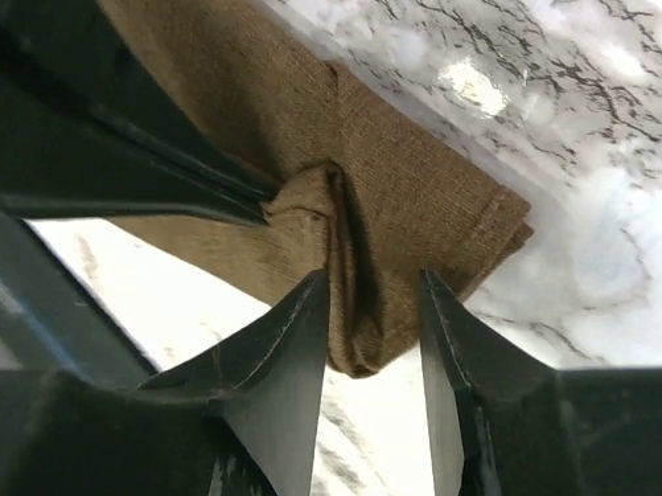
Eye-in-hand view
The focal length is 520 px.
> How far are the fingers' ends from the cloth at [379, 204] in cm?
2.5 cm
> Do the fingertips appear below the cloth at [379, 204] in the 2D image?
yes
